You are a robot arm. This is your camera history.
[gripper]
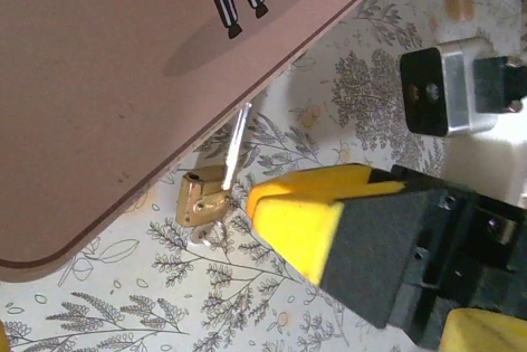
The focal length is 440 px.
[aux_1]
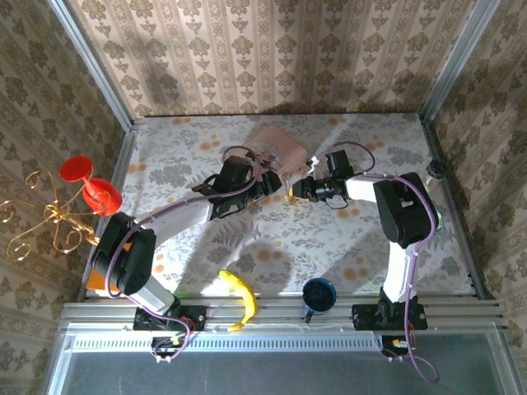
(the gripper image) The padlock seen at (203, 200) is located thirteen centimetres from the end effector's fingertips.
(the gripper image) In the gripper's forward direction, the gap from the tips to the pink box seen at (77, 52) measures three centimetres.
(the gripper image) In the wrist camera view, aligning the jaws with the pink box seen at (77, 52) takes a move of three centimetres left and five centimetres up.
